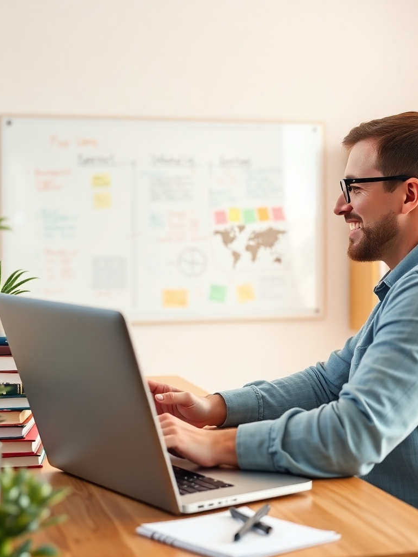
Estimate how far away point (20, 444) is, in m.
1.22
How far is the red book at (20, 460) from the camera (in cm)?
123.1
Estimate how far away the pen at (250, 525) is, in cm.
88.4
